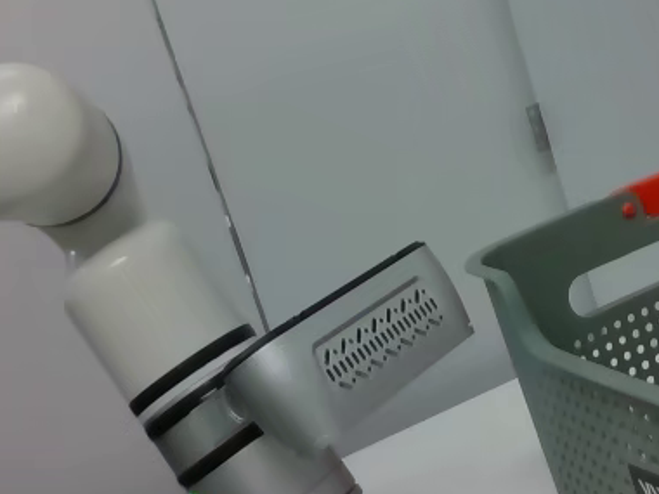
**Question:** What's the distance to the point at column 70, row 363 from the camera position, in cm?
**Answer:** Roughly 93.2 centimeters

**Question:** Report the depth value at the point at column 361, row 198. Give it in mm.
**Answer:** Roughly 952 millimeters

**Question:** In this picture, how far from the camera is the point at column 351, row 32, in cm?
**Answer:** Roughly 92.8 centimeters

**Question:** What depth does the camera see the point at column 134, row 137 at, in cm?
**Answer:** Roughly 91.3 centimeters

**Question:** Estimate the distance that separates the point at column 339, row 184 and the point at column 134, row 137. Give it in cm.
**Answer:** Roughly 18.2 centimeters

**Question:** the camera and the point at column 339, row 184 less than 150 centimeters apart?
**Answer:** Yes

